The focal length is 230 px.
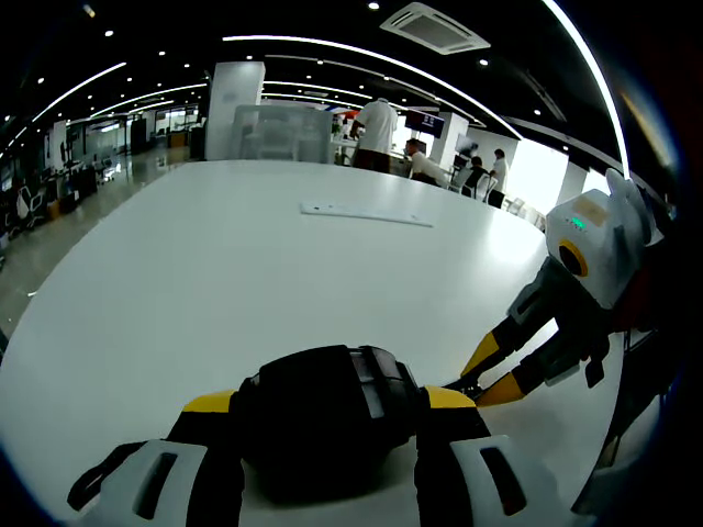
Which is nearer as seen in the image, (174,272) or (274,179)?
(174,272)

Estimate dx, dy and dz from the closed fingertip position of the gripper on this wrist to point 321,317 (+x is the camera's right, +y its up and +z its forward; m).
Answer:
(-0.021, 0.023, 0.094)

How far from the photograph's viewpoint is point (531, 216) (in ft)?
12.567

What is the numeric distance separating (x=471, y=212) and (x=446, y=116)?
587.3cm

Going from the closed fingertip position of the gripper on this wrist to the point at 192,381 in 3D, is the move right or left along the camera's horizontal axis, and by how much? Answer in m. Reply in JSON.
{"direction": "left", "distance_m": 0.109}

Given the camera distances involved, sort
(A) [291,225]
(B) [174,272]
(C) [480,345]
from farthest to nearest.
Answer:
(A) [291,225]
(B) [174,272]
(C) [480,345]

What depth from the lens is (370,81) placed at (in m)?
4.289

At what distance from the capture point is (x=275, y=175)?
1.992 feet

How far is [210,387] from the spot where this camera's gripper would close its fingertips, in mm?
98

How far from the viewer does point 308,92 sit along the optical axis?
4.888 meters

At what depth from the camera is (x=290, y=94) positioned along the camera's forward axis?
4807 mm

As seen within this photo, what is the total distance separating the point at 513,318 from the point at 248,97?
211.60 inches

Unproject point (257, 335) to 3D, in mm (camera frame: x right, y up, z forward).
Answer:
(-68, -47, 179)

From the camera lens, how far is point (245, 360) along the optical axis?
0.157m

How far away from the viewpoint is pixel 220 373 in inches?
5.61

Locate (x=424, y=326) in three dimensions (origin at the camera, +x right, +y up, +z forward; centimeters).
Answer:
(8.6, -5.0, 22.5)

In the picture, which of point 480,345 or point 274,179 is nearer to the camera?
point 480,345

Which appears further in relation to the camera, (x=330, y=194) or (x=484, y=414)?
(x=330, y=194)

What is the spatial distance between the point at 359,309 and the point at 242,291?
0.386ft

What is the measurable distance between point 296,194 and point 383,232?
0.217 meters

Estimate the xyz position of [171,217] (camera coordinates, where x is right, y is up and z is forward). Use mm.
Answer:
(-287, 103, 311)

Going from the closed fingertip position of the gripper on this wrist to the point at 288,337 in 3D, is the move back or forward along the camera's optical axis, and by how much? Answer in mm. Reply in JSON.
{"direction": "forward", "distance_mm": 69}

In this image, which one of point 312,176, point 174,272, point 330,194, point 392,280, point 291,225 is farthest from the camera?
point 312,176

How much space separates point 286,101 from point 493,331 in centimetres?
705.2

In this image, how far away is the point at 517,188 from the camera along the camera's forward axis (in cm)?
415.5

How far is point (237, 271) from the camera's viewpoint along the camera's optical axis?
238 mm

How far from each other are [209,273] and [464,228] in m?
0.578
